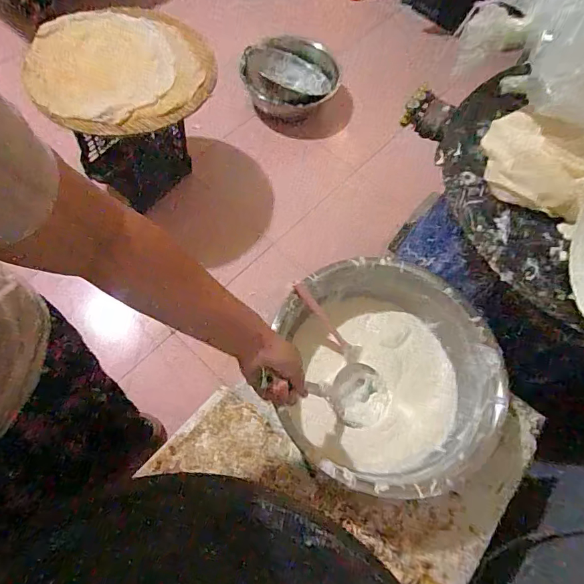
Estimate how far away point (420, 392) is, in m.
0.675
